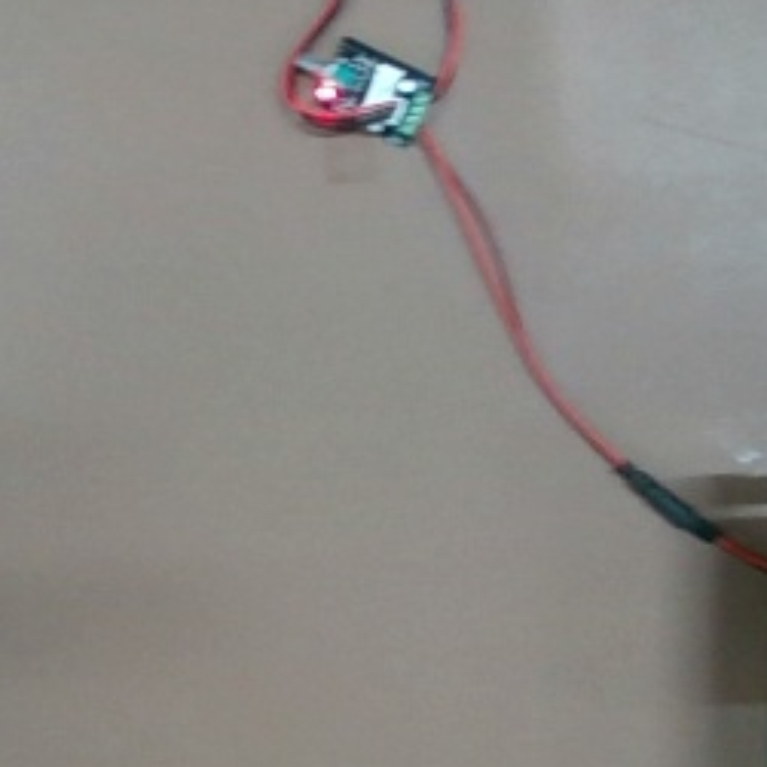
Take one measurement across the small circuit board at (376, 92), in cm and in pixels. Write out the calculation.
Actual span ≈ 5.1 cm
Edges: (323, 68), (422, 114)
Span in pixels = √((422 - 323)² + (114 - 68)²) = 109 px
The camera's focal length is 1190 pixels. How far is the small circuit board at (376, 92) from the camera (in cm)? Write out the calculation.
Depth = focal length · actual span / span in pixels = 1190 · 5.1 / 109 = 55.7 cm
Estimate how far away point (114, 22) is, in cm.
56.0
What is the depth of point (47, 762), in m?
0.605
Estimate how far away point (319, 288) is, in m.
0.575
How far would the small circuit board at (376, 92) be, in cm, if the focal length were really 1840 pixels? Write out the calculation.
Depth = focal length · actual span / span in pixels = 1840 · 5.1 / 109 = 86.1 cm
